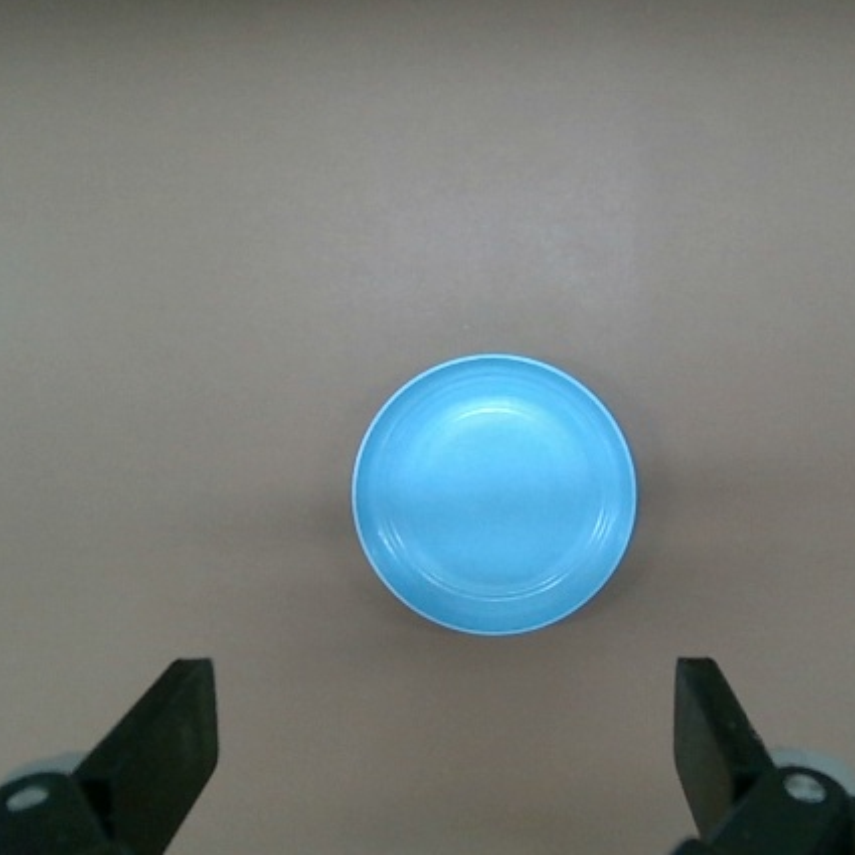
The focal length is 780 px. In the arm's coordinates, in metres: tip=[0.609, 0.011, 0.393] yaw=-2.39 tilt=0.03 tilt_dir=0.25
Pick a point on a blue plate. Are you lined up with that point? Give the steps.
Blue plate: pixel (493, 481)
Spot straight below the gripper: (499, 427)
Offset right in the picture: about -0.004 m
Offset up in the picture: about -0.040 m
Picture right, in the arm's axes = (cos(yaw), sin(yaw)) = (cos(-2.39), sin(-2.39)) = (-0.731, -0.683)
Picture up, in the arm's axes = (-sin(yaw), cos(yaw)) = (0.683, -0.731)
Move = offset right * picture right + offset up * picture up = -0.004 * (-0.731, -0.683) + (-0.040) * (0.683, -0.731) = (-0.024, 0.032) m
Goal = tip + move = (0.609, 0.011) + (-0.024, 0.032) = (0.585, 0.043) m
Length of the move = sqrt((-0.024)^2 + 0.032^2) = 0.040 m
Lined up (within 0.02 m)? 0.040 >= 0.02, so no
